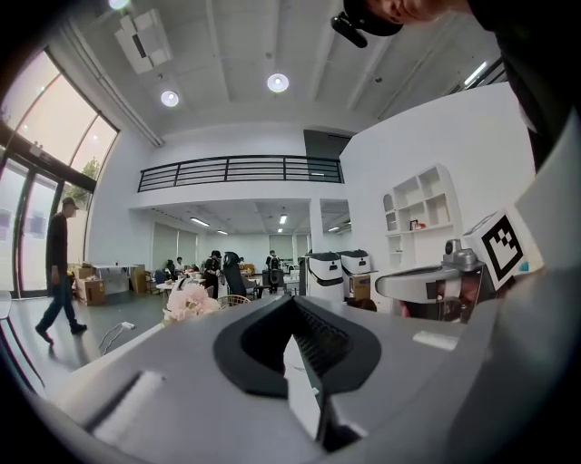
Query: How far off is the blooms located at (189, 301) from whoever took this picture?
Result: roughly 8.7 in
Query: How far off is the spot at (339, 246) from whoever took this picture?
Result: roughly 296.5 in
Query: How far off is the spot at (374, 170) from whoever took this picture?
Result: roughly 88.8 in
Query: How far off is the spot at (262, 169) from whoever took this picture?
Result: roughly 135.5 in
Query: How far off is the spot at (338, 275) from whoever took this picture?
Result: roughly 81.3 in
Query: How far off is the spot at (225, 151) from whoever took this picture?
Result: roughly 134.5 in
